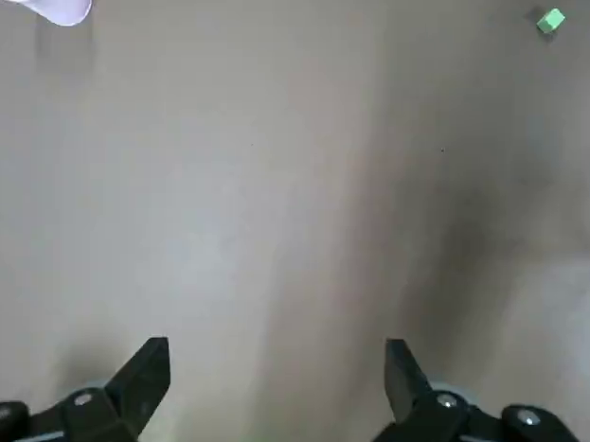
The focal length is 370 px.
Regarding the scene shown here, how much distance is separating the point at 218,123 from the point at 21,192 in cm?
33.8

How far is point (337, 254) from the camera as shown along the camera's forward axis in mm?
592

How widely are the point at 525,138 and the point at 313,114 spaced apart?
325mm

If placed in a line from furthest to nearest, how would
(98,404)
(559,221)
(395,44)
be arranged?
(559,221)
(395,44)
(98,404)

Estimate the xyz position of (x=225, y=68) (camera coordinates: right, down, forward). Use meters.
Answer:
(-0.103, -0.228, 0.551)

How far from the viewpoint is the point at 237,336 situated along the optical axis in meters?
0.62

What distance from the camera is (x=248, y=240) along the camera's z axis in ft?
1.94

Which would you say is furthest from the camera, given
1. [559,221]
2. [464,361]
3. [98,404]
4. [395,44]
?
[464,361]

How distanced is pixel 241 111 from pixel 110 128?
20.5 centimetres

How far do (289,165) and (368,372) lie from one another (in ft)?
1.24

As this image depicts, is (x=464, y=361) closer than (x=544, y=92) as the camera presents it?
No

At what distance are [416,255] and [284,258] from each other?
0.697 ft

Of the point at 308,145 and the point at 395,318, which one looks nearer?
the point at 308,145

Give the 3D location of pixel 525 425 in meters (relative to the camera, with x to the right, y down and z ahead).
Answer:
(0.054, 0.048, 0.085)

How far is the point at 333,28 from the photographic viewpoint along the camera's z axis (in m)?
0.54

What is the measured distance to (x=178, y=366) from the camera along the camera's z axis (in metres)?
0.63

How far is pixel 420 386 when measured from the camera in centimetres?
10.5

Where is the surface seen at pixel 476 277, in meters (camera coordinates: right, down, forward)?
(0.298, 0.093, 0.594)

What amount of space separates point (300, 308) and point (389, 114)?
1.107ft

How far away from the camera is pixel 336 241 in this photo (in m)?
0.59

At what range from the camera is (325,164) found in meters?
0.57

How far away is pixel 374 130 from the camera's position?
0.56 m

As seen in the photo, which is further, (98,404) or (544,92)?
(544,92)
